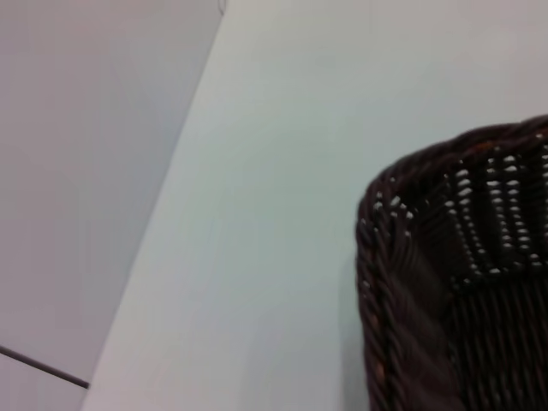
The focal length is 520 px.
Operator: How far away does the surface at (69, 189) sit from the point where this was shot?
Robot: Around 15.6 inches
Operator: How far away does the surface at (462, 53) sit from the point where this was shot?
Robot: Around 19.0 inches
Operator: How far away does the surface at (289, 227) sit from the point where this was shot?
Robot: Around 17.0 inches
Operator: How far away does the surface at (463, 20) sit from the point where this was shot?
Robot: Around 19.9 inches
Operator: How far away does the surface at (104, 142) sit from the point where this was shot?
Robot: Around 17.0 inches
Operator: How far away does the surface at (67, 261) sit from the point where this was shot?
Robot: Around 15.3 inches
